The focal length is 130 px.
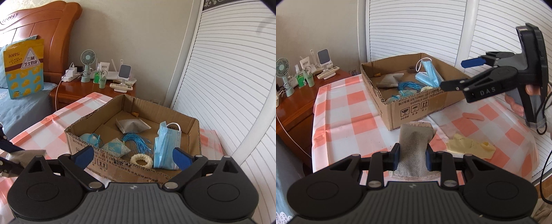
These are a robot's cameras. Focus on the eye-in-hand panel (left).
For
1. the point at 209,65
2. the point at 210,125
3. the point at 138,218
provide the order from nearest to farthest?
the point at 138,218 < the point at 210,125 < the point at 209,65

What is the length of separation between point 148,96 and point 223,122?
705 mm

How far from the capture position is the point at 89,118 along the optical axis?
0.278 meters

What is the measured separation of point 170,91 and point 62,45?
0.885 meters

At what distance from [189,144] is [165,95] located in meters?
0.772

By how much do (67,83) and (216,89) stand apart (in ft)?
2.739

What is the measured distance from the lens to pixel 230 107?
395 millimetres

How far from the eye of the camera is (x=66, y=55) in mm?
711

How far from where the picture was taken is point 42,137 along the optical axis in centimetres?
27.2

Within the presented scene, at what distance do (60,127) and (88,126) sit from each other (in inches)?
4.26

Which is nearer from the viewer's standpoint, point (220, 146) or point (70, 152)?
point (70, 152)

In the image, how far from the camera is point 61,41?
24.22 inches

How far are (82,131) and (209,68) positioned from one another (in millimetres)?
665

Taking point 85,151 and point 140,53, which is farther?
point 140,53

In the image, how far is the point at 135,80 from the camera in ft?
2.866

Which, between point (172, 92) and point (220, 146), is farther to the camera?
point (172, 92)

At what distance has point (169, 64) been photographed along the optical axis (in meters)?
0.901

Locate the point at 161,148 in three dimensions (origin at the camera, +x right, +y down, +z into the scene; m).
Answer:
(0.053, 0.059, 0.247)

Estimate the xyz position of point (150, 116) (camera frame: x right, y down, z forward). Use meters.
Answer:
(0.052, -0.008, 0.413)

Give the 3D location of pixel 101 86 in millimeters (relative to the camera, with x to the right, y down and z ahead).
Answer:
(-191, -187, 718)

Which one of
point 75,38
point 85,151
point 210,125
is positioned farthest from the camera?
point 75,38

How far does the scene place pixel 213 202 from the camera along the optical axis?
37 millimetres

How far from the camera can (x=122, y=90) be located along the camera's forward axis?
73.6 cm
